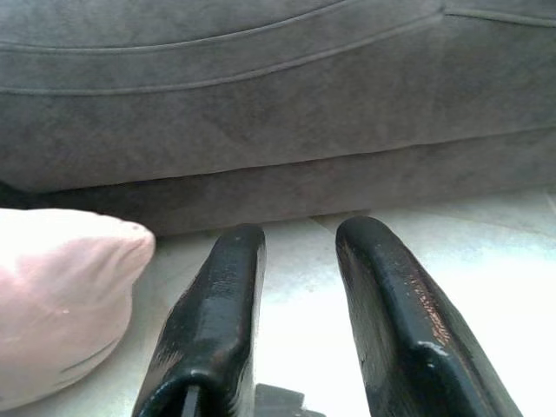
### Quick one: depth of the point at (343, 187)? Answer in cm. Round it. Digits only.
48

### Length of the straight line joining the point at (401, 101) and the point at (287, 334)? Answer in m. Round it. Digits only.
0.35

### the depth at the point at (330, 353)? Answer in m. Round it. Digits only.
0.49

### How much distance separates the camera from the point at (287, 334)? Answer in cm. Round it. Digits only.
51

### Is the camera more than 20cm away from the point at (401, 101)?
Yes

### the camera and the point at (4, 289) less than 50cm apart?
Yes

